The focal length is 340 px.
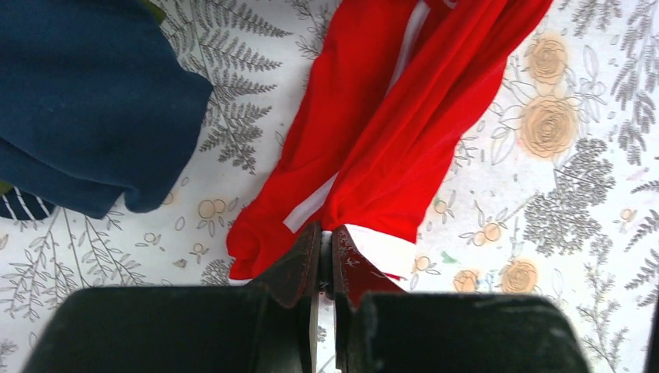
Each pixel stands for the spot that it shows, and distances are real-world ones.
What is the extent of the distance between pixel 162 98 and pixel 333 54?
0.297 feet

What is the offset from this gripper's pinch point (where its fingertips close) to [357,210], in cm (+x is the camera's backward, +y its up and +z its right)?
(-0.7, 0.9, 1.4)

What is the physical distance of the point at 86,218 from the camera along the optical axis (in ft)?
0.62

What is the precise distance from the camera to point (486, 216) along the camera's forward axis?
0.22m

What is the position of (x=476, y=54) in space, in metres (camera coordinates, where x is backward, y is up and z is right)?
(-0.145, 0.059, 0.064)

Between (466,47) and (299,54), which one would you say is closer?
(466,47)

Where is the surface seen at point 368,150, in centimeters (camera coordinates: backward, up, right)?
(-14.7, 1.7, 1.7)

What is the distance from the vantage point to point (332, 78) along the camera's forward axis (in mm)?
184

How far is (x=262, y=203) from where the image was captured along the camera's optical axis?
19.0cm

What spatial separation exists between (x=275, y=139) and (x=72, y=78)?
3.83 inches

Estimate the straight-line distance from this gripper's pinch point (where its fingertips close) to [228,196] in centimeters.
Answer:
7.9

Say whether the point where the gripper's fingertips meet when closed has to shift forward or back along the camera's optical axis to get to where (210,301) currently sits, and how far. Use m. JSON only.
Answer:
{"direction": "back", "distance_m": 0.116}

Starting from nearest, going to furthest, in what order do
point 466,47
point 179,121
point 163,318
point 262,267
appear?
1. point 163,318
2. point 466,47
3. point 179,121
4. point 262,267

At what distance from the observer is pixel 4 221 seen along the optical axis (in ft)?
0.61

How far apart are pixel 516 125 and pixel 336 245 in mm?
167

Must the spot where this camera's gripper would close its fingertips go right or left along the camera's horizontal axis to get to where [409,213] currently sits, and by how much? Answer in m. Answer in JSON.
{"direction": "right", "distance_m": 0.046}

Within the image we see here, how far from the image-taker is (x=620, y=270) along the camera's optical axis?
0.24 metres

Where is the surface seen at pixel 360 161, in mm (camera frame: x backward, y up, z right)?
(-147, 13, 13)

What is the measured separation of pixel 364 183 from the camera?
15.3cm

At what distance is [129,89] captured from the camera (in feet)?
0.47

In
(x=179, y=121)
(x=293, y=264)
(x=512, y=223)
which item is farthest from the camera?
(x=512, y=223)

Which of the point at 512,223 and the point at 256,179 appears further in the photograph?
the point at 512,223

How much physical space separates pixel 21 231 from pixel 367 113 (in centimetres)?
20.6

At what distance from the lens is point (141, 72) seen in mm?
146

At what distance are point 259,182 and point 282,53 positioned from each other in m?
0.08

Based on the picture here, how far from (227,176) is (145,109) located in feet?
0.20

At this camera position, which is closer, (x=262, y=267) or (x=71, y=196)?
(x=71, y=196)
